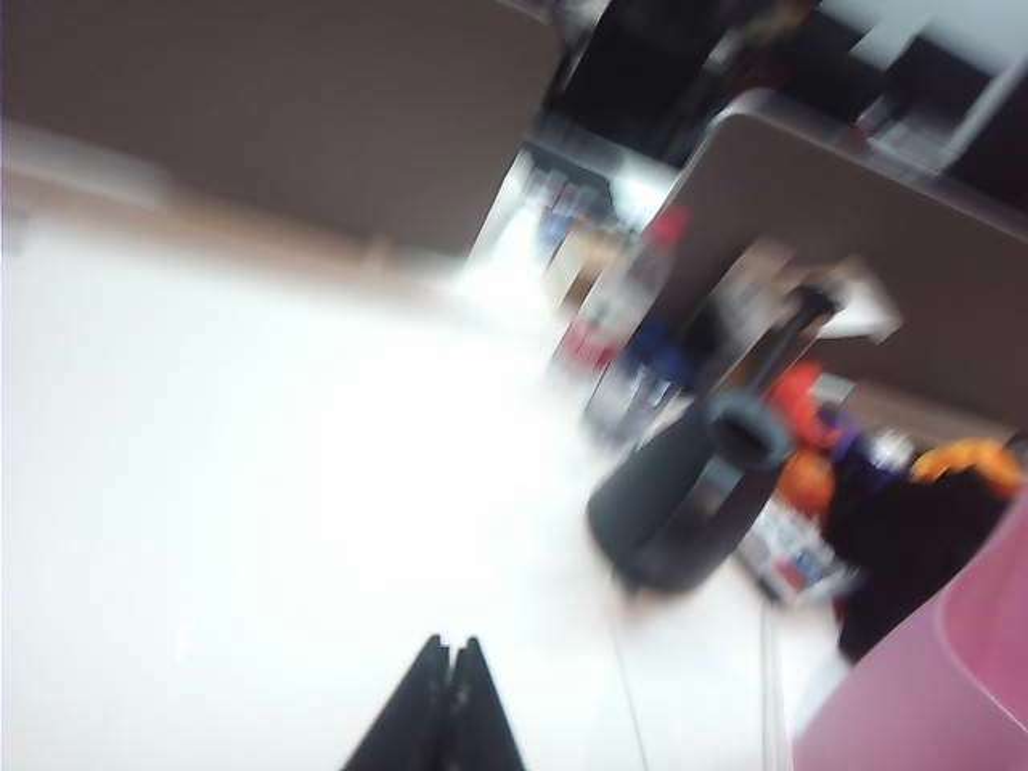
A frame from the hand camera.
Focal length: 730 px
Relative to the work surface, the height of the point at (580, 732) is zero inches.
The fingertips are fifteen inches off the work surface.
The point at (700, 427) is seven inches above the work surface.
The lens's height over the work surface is eighteen inches.
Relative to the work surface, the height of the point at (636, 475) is three inches.
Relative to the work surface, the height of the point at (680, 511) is four inches.
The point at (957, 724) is seven inches above the work surface.
